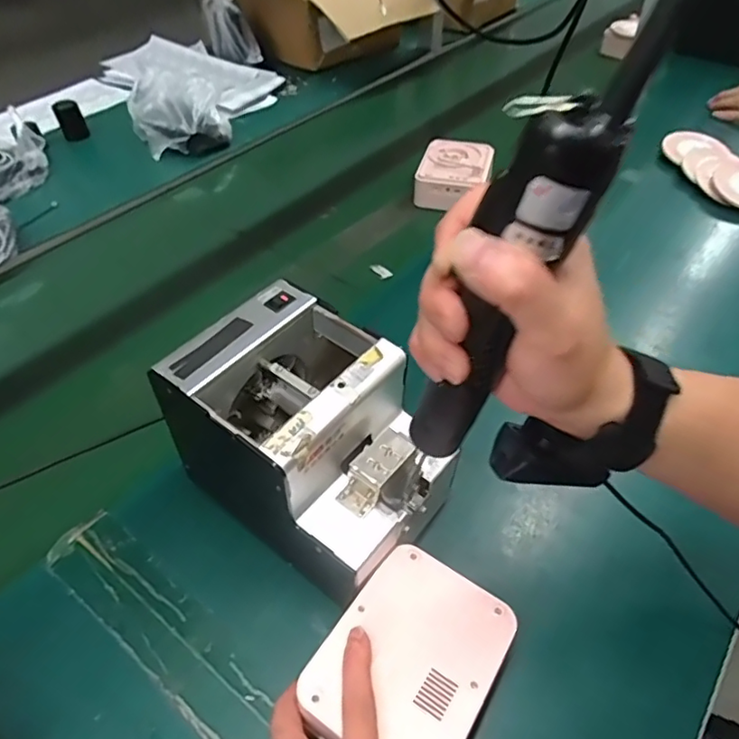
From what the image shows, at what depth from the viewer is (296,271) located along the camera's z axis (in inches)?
28.32

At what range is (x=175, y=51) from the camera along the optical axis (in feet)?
3.801

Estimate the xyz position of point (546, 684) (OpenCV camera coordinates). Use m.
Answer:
(0.127, 0.226, 0.400)

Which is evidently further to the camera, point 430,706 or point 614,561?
point 614,561

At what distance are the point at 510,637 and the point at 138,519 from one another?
0.299 meters

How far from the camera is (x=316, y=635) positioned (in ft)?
1.319

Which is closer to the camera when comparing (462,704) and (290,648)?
(462,704)

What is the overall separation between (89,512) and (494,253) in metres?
0.414

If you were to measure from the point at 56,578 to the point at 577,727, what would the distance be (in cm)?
39.2

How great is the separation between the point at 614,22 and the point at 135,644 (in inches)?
54.38

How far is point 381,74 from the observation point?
1.277 m

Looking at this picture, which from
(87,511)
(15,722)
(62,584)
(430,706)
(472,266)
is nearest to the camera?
(472,266)

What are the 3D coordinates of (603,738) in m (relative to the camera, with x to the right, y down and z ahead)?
(0.159, 0.250, 0.377)

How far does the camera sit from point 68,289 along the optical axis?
804mm

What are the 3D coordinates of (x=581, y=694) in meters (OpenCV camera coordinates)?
(0.151, 0.232, 0.398)

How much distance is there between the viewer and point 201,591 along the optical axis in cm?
42.6

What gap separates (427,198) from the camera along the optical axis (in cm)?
79.6

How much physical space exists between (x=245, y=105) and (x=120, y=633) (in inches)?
34.66

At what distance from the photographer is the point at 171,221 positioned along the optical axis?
871 mm

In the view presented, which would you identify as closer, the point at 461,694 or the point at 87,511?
the point at 461,694

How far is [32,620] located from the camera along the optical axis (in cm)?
41.2

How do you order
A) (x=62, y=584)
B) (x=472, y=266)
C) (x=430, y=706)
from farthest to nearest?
(x=62, y=584)
(x=430, y=706)
(x=472, y=266)

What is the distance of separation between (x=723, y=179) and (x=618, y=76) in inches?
23.31
